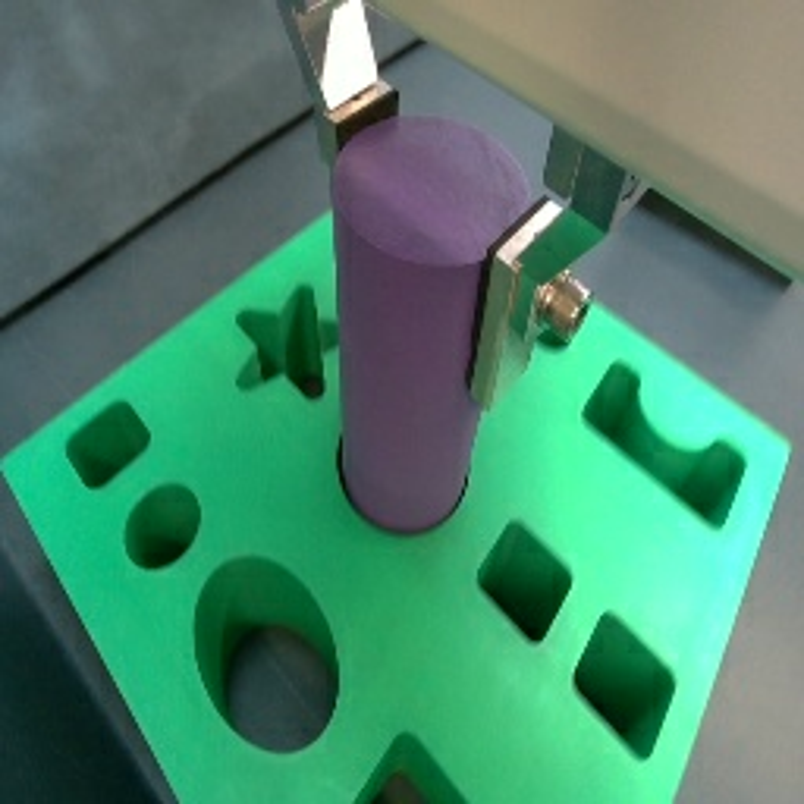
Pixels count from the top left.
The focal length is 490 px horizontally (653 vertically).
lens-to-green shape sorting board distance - 166 millimetres
